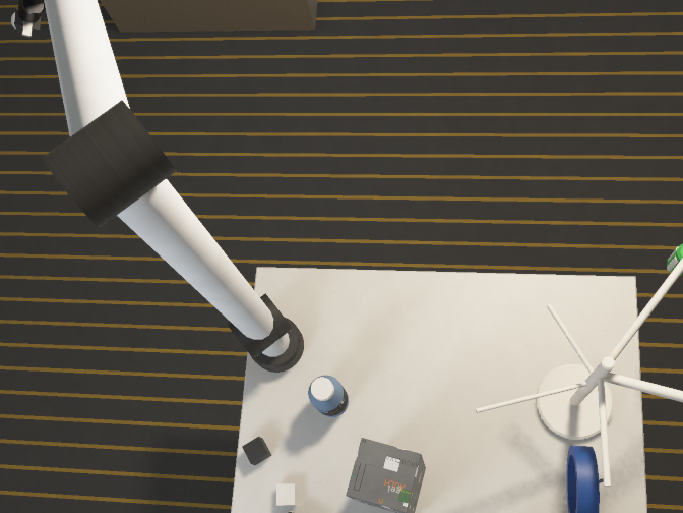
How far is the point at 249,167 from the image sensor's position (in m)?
2.09

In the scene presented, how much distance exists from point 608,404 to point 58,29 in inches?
33.55

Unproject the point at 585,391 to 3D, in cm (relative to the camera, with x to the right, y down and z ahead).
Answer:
(30.9, 17.0, 103.7)

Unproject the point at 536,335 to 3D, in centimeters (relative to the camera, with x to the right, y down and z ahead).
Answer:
(28.3, 11.5, 119.7)

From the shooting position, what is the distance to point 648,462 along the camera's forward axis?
1.75 m

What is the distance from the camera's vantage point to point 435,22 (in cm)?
216.2

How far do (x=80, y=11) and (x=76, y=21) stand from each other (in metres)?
0.02

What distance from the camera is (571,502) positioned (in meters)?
1.02

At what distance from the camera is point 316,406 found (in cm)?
112.6

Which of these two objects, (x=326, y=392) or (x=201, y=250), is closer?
(x=201, y=250)

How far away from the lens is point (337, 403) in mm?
1126

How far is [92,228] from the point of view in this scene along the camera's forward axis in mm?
2091

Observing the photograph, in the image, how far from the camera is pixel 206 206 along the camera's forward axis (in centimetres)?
207.2

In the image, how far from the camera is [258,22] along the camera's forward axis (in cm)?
218.5

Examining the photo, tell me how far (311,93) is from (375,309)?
1.04 meters

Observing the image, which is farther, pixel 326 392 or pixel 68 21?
pixel 326 392

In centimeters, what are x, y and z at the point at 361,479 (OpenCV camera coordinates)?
(2.3, 26.2, 96.6)

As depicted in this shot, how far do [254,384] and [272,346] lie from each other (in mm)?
106

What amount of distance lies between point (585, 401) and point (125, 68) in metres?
1.60

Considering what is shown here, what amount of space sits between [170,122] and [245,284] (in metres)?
1.35
